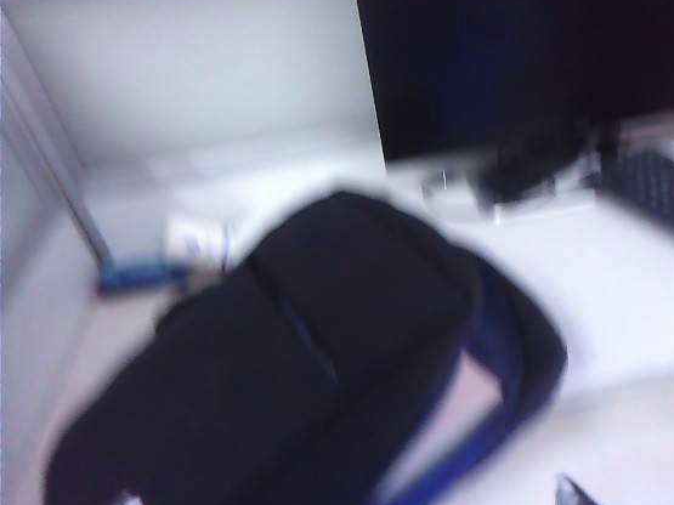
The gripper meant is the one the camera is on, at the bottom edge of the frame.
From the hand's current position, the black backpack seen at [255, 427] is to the left.
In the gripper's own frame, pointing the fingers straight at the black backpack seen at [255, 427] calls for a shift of 0.098 m to the left and 0.213 m down.
